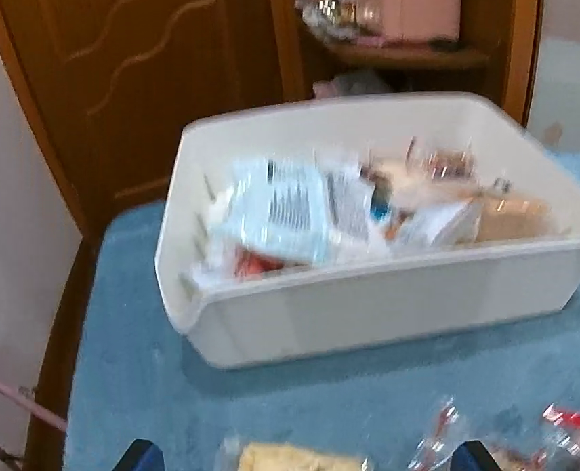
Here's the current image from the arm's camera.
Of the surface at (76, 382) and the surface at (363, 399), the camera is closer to the surface at (363, 399).
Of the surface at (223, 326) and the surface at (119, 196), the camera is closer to the surface at (223, 326).
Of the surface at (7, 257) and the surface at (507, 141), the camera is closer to the surface at (507, 141).
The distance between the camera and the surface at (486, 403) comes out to 0.231 m.
